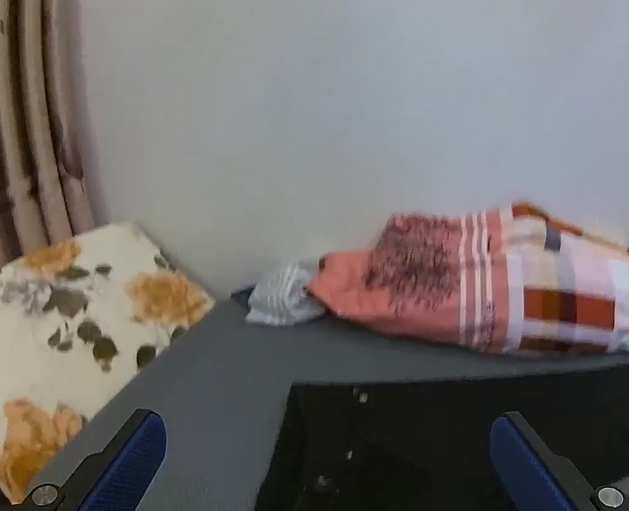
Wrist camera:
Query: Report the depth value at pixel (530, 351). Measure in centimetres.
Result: approx. 46.4 centimetres
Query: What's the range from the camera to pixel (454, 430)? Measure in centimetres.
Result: approx. 39.4 centimetres
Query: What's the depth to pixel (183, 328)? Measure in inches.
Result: approx. 27.0 inches
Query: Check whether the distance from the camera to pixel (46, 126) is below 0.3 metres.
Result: no
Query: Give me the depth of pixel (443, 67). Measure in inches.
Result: approx. 21.5 inches
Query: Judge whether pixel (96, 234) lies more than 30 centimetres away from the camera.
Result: yes
